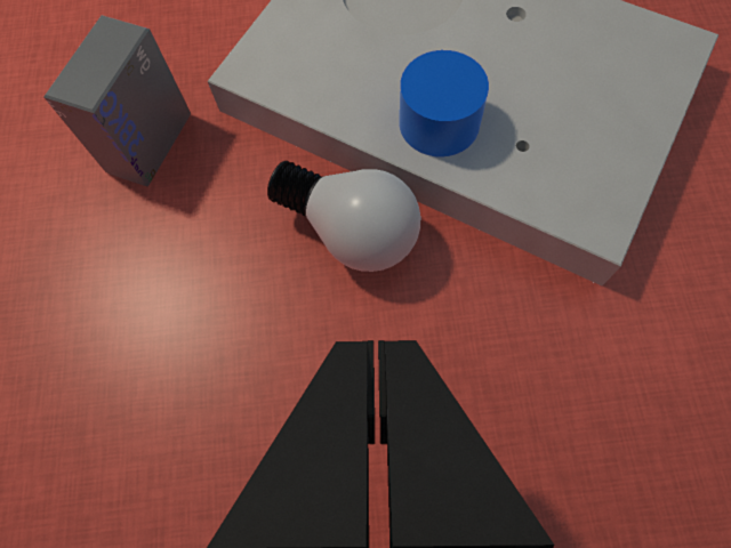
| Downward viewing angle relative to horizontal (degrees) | 68 |
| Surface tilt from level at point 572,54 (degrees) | 0 |
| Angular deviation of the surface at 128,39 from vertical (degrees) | 90 |
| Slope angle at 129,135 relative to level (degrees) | 90 |
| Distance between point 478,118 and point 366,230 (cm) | 6 |
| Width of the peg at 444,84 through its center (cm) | 3 |
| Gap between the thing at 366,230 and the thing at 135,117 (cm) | 6 |
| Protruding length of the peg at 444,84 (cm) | 2 |
